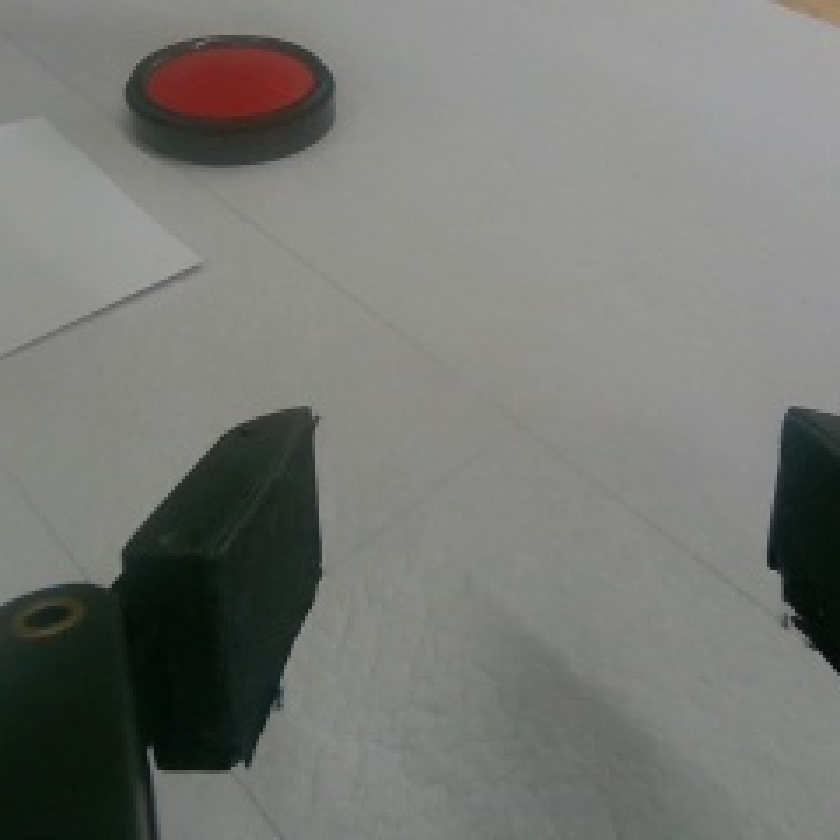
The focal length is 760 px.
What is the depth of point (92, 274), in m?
0.206
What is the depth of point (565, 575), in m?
0.154
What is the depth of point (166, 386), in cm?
18.1
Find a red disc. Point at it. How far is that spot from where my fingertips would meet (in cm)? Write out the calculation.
Where the fingertips would meet: pixel (538, 463), depth ≈ 11.2 cm
Red disc: pixel (225, 82), depth ≈ 25.8 cm
Ahead = object depth − fingertip depth = 25.8 − 11.2 = 14.6 cm
Right of the fingertips ≈ -9.5 cm
Down from the fingertips ≈ -12.1 cm
Total distance = √(ahead² + right² + down²) = √(14.6² + (-9.5)² + (-12.1)²) = 21.2 cm
